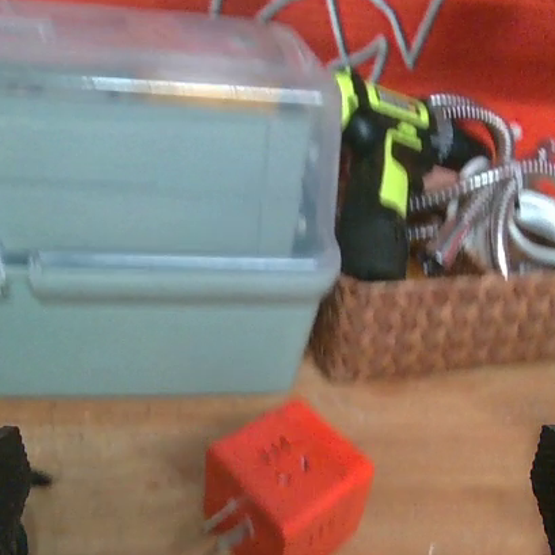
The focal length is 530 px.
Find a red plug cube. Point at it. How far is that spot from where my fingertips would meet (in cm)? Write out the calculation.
Where the fingertips would meet: at (279, 451), depth ≈ 9.5 cm
Red plug cube: at (288, 483), depth ≈ 24.0 cm
Ahead = object depth - fingertip depth = 24.0 - 9.5 = 14.5 cm
Right of the fingertips ≈ 0.5 cm
Down from the fingertips ≈ 6.5 cm
Distance = sqrt(ahead^2 + right^2 + down^2) = sqrt(14.5^2 + 0.5^2 + 6.5^2) = 15.9 cm
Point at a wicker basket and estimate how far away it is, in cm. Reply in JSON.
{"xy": [379, 330], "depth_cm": 35.7}
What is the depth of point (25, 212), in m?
0.269
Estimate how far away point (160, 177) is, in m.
0.269
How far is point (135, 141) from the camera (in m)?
0.258
